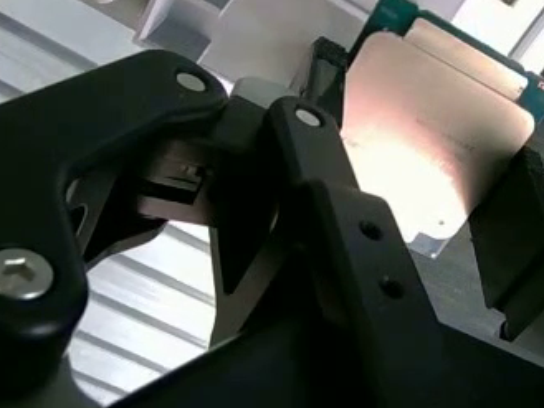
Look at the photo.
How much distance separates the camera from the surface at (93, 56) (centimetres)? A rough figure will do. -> Approx. 39 cm
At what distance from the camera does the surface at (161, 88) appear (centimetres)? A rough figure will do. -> Approx. 11 cm
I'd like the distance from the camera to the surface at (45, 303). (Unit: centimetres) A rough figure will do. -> Approx. 7 cm
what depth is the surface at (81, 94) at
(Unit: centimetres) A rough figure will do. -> Approx. 10 cm
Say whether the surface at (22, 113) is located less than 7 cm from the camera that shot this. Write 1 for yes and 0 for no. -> 0
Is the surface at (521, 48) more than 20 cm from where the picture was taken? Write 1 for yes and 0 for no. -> 1
